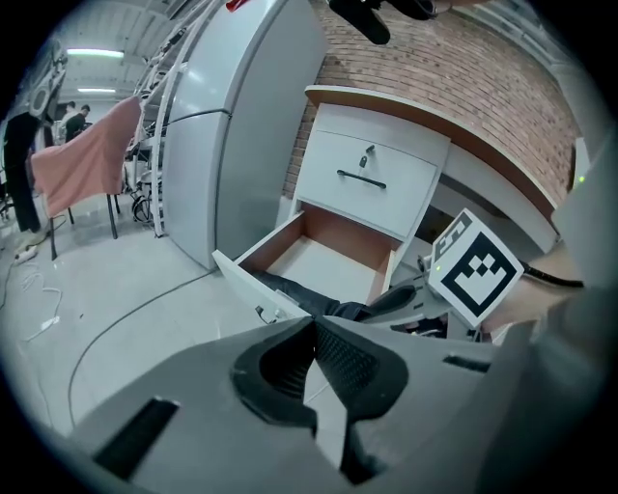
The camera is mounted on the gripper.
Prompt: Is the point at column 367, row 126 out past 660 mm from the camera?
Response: no

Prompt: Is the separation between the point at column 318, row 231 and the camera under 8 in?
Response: no

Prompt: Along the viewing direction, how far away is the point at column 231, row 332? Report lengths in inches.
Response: 17.9

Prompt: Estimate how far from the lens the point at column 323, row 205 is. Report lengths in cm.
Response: 36.7

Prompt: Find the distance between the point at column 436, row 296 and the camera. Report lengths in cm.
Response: 10.9

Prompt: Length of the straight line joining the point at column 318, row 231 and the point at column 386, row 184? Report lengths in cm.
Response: 24.2

